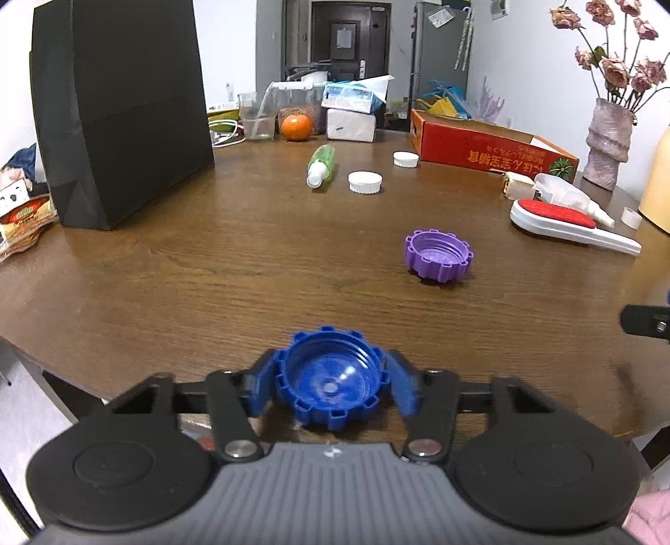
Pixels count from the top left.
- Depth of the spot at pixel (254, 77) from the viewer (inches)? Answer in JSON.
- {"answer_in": 91.9}
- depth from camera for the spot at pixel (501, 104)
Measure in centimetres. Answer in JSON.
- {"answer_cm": 178.0}
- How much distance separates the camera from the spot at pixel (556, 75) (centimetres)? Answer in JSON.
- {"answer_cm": 103.7}
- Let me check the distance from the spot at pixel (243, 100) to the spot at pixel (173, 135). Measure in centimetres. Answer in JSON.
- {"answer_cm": 23.7}
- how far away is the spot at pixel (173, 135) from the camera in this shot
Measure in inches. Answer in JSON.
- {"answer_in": 14.5}
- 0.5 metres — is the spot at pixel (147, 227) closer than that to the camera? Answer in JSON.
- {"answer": true}
